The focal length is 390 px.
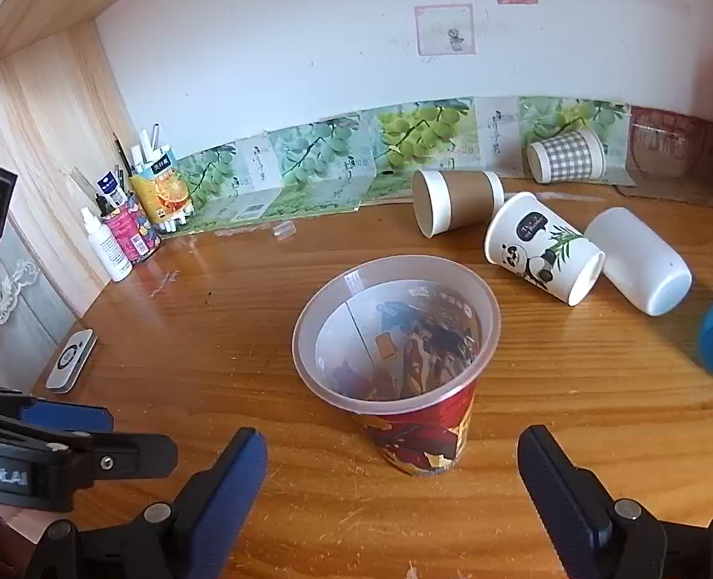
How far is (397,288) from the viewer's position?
0.657ft

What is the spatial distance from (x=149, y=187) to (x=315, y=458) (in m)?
0.514

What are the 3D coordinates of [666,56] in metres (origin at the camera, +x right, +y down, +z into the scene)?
(0.379, -0.318, 0.307)

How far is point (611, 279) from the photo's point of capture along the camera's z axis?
10.69 inches

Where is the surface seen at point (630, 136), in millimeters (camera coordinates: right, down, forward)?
(362, -221, 400)

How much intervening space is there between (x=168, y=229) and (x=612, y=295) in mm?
634

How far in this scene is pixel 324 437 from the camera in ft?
0.833

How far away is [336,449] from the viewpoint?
0.801 feet

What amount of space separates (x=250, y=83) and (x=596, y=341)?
548mm

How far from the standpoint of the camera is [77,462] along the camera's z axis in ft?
0.280

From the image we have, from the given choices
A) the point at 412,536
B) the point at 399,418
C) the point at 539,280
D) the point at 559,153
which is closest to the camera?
the point at 399,418

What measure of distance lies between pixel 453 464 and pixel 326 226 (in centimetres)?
33.2

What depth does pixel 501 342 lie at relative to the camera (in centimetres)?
27.6

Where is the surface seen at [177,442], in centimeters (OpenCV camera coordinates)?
(-15.2, 12.2, 27.9)

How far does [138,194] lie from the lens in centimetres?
55.3

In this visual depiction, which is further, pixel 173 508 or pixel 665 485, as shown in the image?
pixel 665 485

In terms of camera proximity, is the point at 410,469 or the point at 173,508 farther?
the point at 410,469

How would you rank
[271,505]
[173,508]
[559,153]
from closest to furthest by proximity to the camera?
[173,508] < [271,505] < [559,153]

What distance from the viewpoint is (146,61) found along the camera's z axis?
1.623 ft

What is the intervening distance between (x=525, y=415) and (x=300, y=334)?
0.157 meters

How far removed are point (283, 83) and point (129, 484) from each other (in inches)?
20.48

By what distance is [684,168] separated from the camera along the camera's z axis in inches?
15.35

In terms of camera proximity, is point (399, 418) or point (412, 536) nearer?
point (399, 418)
